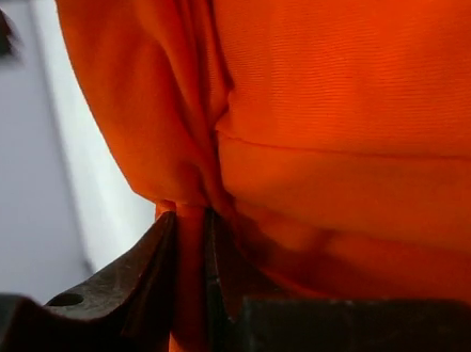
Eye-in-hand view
how much do we shift the wrist sideways to center the fingers on the orange cloth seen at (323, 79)
A) right 3 centimetres
B) left 3 centimetres
A
